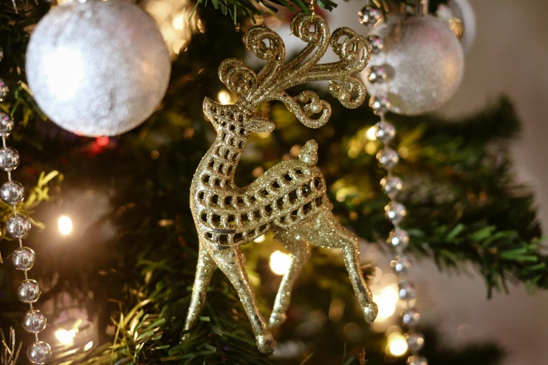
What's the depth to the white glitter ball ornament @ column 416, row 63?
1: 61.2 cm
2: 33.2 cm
2
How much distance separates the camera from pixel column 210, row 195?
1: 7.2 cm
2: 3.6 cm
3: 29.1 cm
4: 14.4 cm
3
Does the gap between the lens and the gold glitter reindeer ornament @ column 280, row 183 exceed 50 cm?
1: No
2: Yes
1
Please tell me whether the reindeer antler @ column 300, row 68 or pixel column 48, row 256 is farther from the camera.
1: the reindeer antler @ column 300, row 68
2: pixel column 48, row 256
2
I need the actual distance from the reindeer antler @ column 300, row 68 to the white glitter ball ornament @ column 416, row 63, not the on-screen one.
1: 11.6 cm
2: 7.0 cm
2
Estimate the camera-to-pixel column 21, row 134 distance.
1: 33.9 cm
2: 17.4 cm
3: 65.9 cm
1
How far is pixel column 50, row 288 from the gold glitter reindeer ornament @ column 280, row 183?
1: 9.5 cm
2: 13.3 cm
2
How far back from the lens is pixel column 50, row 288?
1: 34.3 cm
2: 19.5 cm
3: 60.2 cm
1
